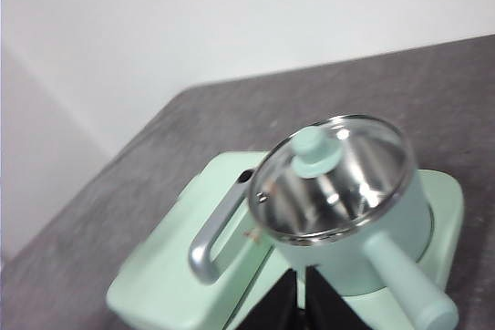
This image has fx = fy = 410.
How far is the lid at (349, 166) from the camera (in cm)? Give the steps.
Real size ≈ 14.7 cm
Edges: (258, 223), (402, 134)
Size in the image = √((402 − 258)² + (223 − 134)²) = 169 px
Distance from the camera = focal length × real size / size in the image = 410 × 14.7 / 169 = 35.7 cm
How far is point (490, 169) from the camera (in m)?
0.48
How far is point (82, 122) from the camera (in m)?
1.47
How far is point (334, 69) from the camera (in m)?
0.83
